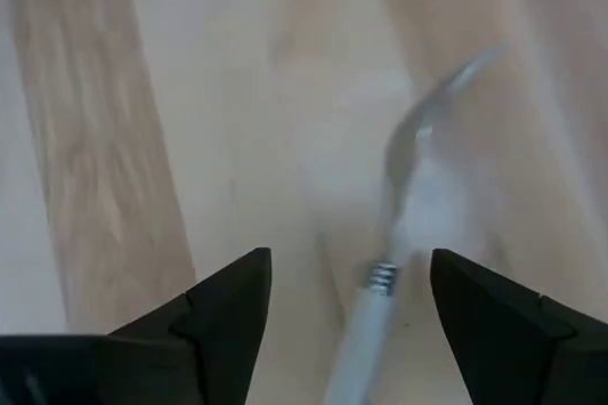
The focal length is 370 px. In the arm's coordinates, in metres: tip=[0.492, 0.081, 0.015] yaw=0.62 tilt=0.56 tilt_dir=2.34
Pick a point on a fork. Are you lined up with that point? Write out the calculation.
Fork: at (398, 233)
Spot straight below the gripper: (354, 265)
Offset right in the picture ≈ 0.015 m
Offset up in the picture ≈ 0.010 m
Picture right, in the arm's axes = (cos(yaw), sin(yaw)) = (cos(0.62), sin(0.62)) = (0.814, 0.581)
Picture up, in the arm's axes = (-sin(yaw), cos(yaw)) = (-0.581, 0.814)
Move = offset right × picture right + offset up × picture up = 0.015 × (0.814, 0.581) + 0.010 × (-0.581, 0.814) = (0.006, 0.017) m
Goal = tip + move = (0.492, 0.081) + (0.006, 0.017) = (0.498, 0.098) m
Distance to move = √(0.006² + 0.017²) = 0.018 m
Lined up (within 0.02 m)? 0.018 < 0.02, so yes
